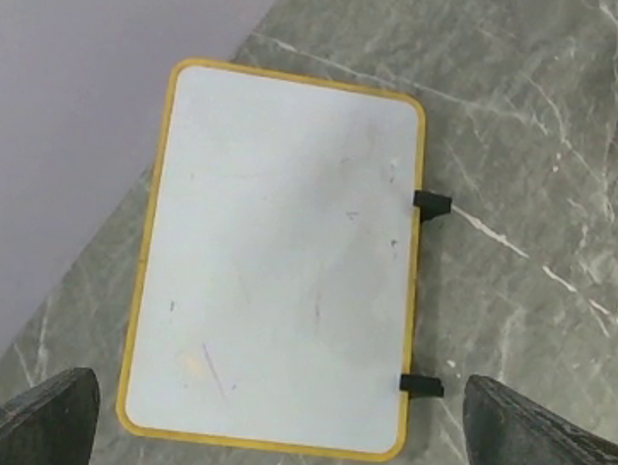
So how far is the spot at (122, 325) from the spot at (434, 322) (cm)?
About 31.4 cm
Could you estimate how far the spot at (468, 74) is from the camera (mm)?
About 597 mm
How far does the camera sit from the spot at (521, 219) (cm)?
About 53.6 cm
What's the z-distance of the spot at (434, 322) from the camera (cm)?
About 53.5 cm
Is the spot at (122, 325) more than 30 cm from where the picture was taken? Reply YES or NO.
YES
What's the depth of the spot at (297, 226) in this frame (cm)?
About 52.4 cm
